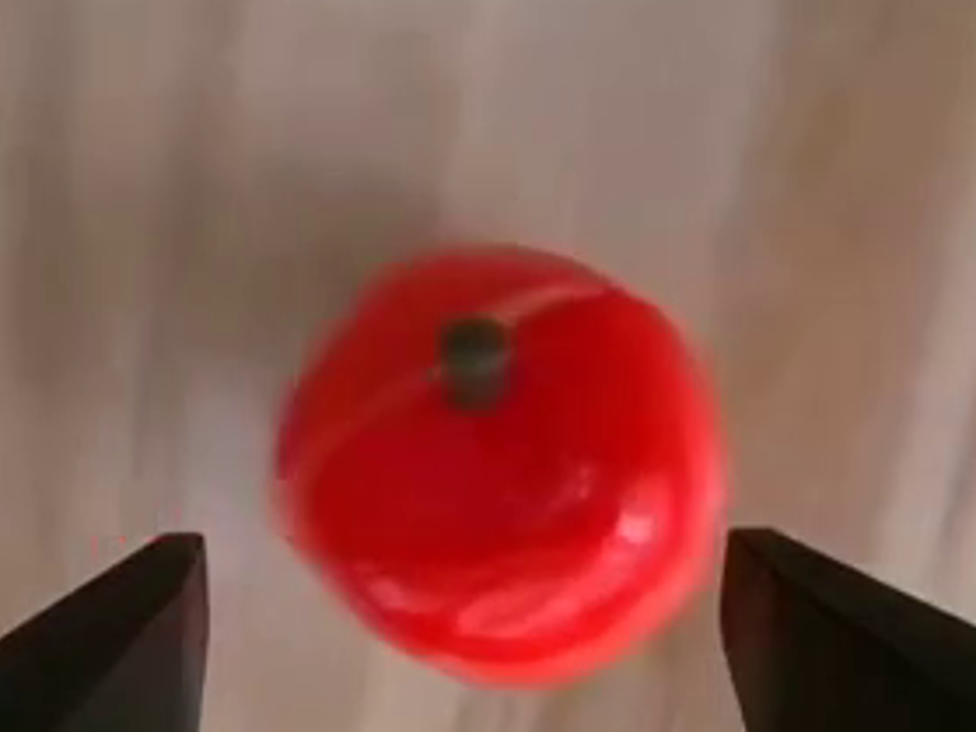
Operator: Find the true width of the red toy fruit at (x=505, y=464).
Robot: 2 in
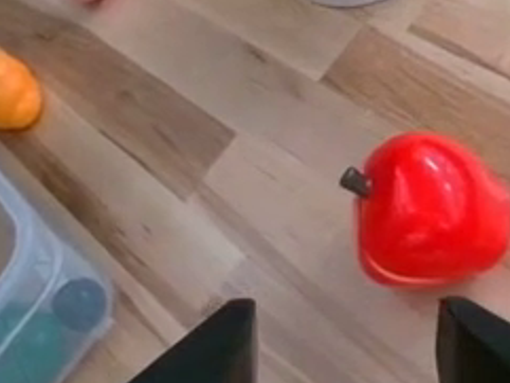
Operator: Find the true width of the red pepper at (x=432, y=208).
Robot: 2 in
